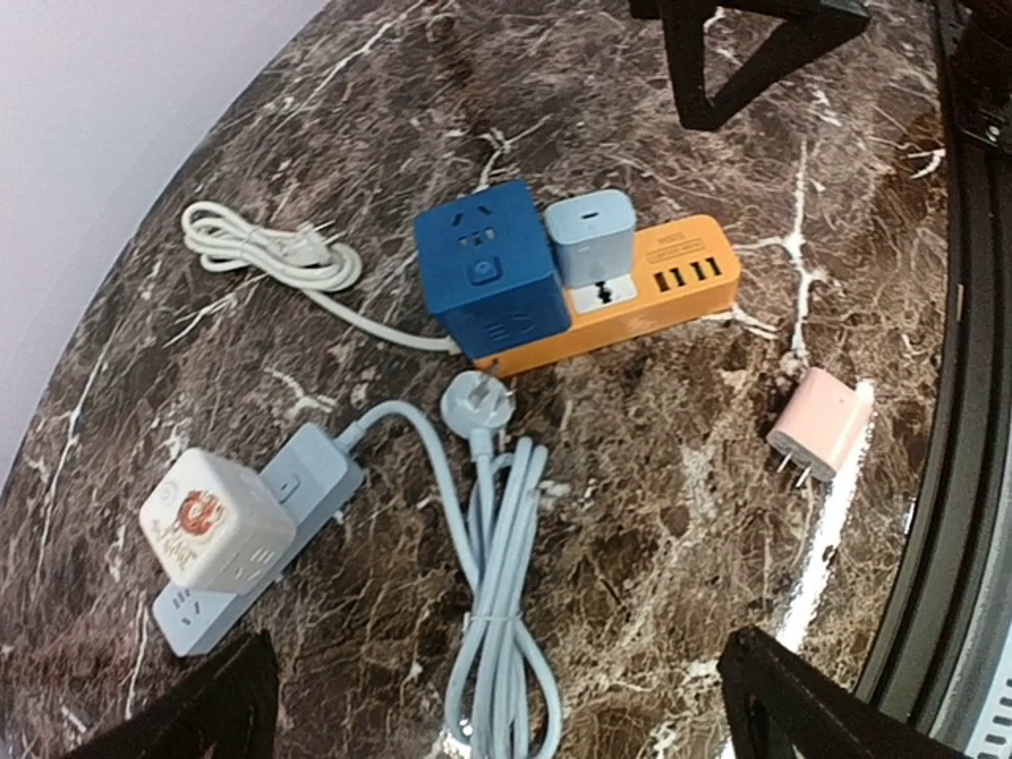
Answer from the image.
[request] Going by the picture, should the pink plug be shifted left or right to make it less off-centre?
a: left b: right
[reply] a
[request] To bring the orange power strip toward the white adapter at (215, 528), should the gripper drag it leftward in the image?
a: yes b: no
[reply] a
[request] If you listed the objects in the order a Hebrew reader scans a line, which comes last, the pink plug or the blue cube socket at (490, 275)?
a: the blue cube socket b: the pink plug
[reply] a
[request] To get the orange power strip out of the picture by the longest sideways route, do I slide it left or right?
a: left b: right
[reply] a
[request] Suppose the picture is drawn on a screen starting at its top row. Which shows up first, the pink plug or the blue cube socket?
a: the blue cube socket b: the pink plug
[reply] a
